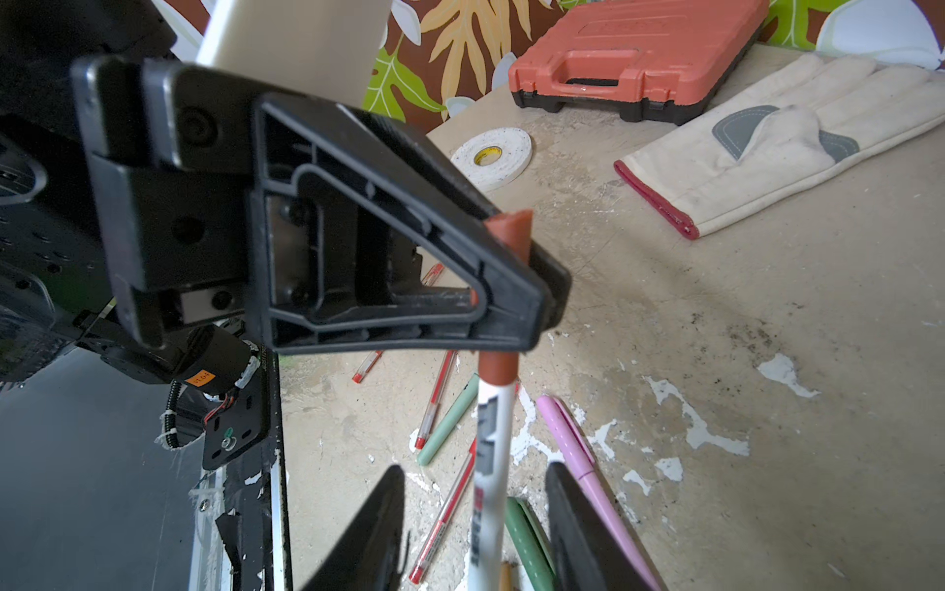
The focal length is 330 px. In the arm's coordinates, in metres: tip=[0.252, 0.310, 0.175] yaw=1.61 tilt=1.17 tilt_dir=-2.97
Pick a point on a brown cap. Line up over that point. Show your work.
Brown cap: pixel (510, 226)
Where the gripper would land: (472, 484)
Gap right in the image: about 0.026 m
Gap up in the image: about 0.041 m
Image right, in the arm's axes = (cos(yaw), sin(yaw)) = (cos(1.61), sin(1.61)) = (-0.039, 0.999)
Image up, in the arm's axes = (-sin(yaw), cos(yaw)) = (-0.999, -0.039)
Move = gap right * image right + gap up * image up = 0.026 * (-0.039, 0.999) + 0.041 * (-0.999, -0.039) = (-0.042, 0.024) m
New position = tip + move = (0.252, 0.310) + (-0.042, 0.024) = (0.210, 0.334) m
Distance to move = sqrt((-0.042)^2 + 0.024^2) = 0.048 m
Lined up before the move (within 0.02 m)? 0.048 >= 0.02, so no
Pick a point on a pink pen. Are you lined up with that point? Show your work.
Pink pen: pixel (579, 458)
Where the gripper would land: (472, 484)
Gap right in the image: about 0.027 m
Gap up in the image: about 0.043 m
Image right, in the arm's axes = (cos(yaw), sin(yaw)) = (cos(1.61), sin(1.61)) = (-0.039, 0.999)
Image up, in the arm's axes = (-sin(yaw), cos(yaw)) = (-0.999, -0.039)
Move = gap right * image right + gap up * image up = 0.027 * (-0.039, 0.999) + 0.043 * (-0.999, -0.039) = (-0.044, 0.025) m
New position = tip + move = (0.252, 0.310) + (-0.044, 0.025) = (0.208, 0.335) m
Distance to move = sqrt((-0.044)^2 + 0.025^2) = 0.051 m
Lined up (within 0.02 m)? 0.051 >= 0.02, so no
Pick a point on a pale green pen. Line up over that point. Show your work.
Pale green pen: pixel (467, 397)
Where the gripper would land: (472, 484)
Gap right in the image: about -0.054 m
Gap up in the image: about 0.095 m
Image right, in the arm's axes = (cos(yaw), sin(yaw)) = (cos(1.61), sin(1.61)) = (-0.039, 0.999)
Image up, in the arm's axes = (-sin(yaw), cos(yaw)) = (-0.999, -0.039)
Move = gap right * image right + gap up * image up = -0.054 * (-0.039, 0.999) + 0.095 * (-0.999, -0.039) = (-0.093, -0.058) m
New position = tip + move = (0.252, 0.310) + (-0.093, -0.058) = (0.159, 0.252) m
Distance to move = sqrt((-0.093)^2 + (-0.058)^2) = 0.110 m
Lined up before the move (within 0.02 m)? 0.110 >= 0.02, so no
